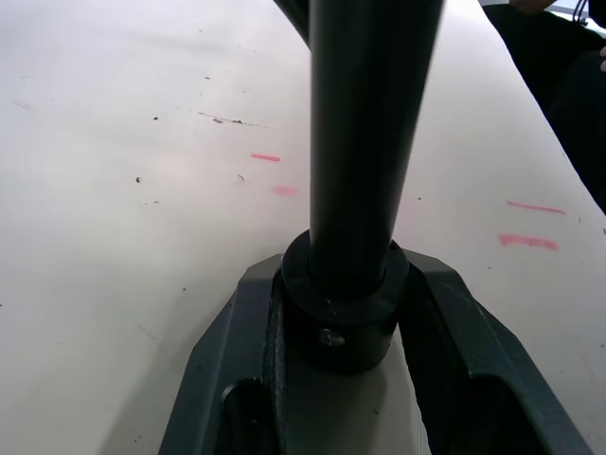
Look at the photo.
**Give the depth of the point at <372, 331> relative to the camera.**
72 millimetres.

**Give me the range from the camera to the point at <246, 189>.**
129 millimetres.

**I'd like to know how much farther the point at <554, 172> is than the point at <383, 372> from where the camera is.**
66 millimetres.

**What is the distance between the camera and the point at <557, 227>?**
132 millimetres.

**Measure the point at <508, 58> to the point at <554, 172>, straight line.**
123 millimetres.

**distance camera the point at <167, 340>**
91 millimetres.

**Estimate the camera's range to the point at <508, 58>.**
238 millimetres.

